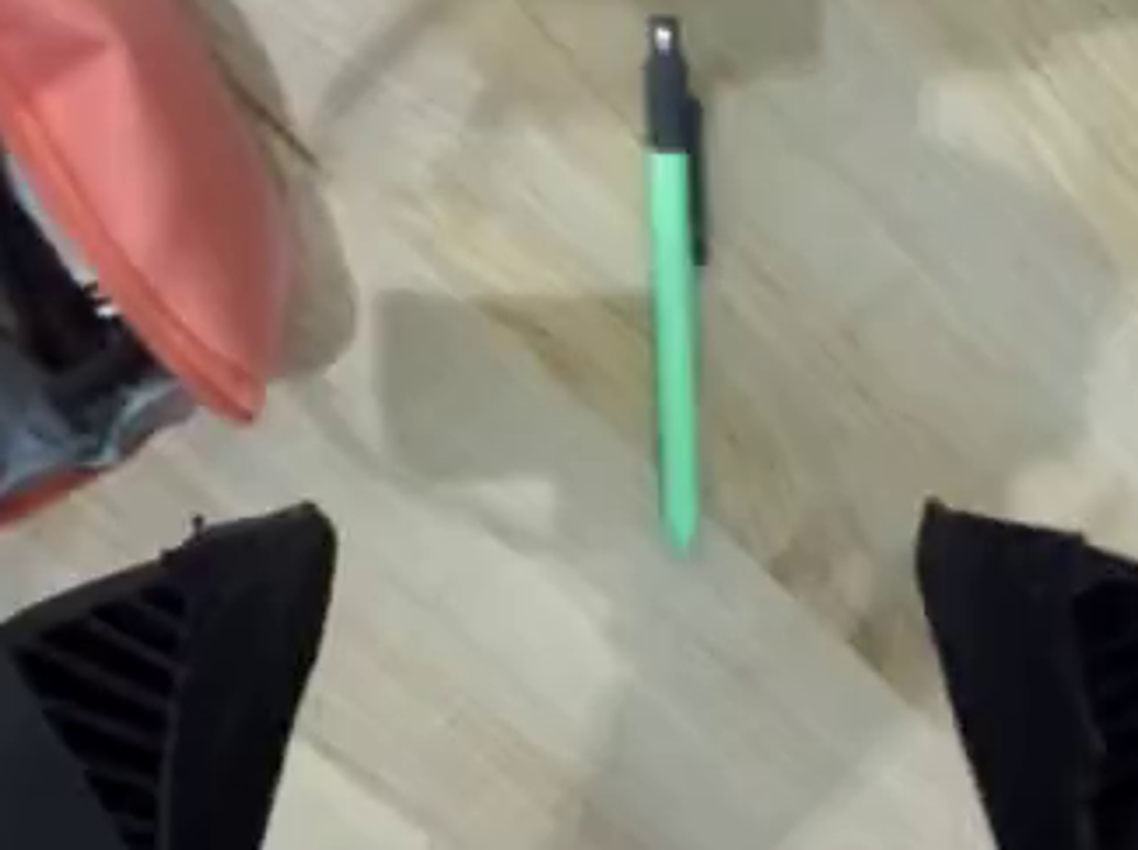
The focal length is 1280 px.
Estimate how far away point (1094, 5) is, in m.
0.326
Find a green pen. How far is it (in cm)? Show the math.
Location: (677, 183)
Edges: (669, 18), (686, 550)
Apparent span = sqrt((686 - 669)**2 + (550 - 18)**2) = 532 px
Physical span ~ 14.3 cm
Distance = focal length * physical span / apparent span = 1280 * 14.3 / 532 = 34.4 cm
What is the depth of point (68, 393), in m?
0.305
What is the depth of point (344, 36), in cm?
32.1
